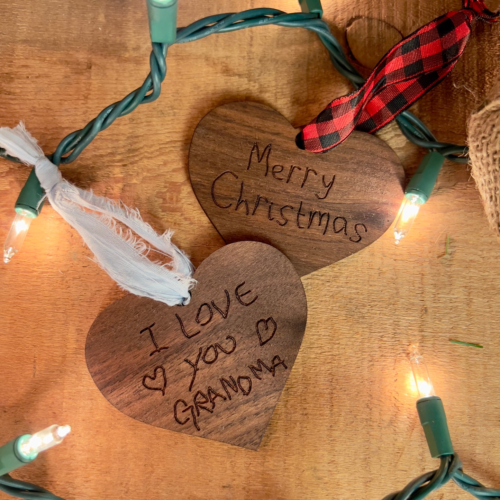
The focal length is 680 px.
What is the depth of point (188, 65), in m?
0.281
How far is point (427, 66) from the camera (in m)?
0.268
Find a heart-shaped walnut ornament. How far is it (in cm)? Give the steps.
Pixel: (205, 348)
Endpoints: (107, 399), (304, 295)
Size in pixels = √((304 - 107)² + (399 - 295)²) = 223 px
Actual size ≈ 8.6 cm
Distance from the camera = focal length · actual size / size in pixels = 680 · 8.6 / 223 = 26.2 cm
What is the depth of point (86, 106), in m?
0.276
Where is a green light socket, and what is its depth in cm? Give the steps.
Pixel: (435, 426)
Endpoints: (426, 396), (443, 455)
Size in pixels = √((443 - 426)² + (455 - 396)²) = 61 px
Actual size ≈ 2.3 cm
Distance from the camera = focal length · actual size / size in pixels = 680 · 2.3 / 61 = 25.6 cm
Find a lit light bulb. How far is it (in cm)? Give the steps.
Pixel: (17, 233)
Endpoints: (5, 262), (27, 210)
Size in pixels = √((27 - 5)² + (262 - 210)²) = 56 px
Actual size ≈ 2.2 cm
Distance from the camera = focal length · actual size / size in pixels = 680 · 2.2 / 56 = 26.7 cm
